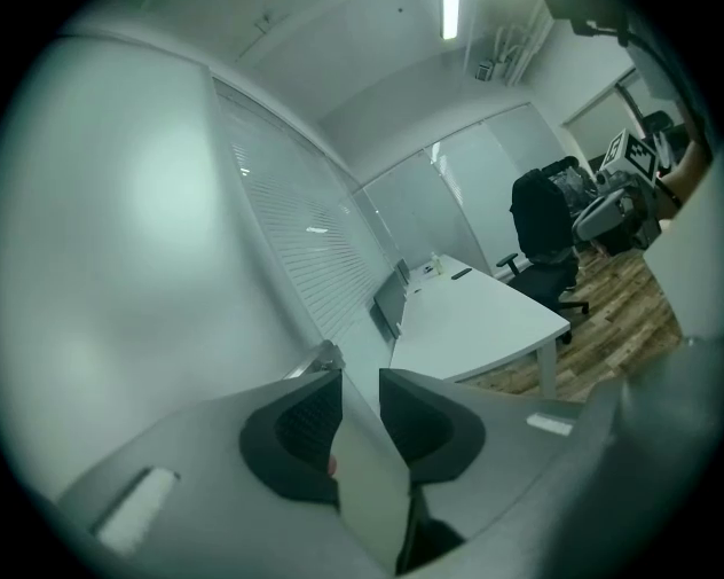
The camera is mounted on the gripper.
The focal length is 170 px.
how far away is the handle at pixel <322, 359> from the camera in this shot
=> About 28 centimeters from the camera.
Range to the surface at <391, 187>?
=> It's roughly 232 centimeters from the lens.
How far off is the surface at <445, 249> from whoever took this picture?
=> Maybe 236 centimeters.
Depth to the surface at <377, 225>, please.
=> Depth: 193 centimeters.
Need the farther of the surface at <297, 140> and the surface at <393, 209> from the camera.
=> The more distant is the surface at <393, 209>.
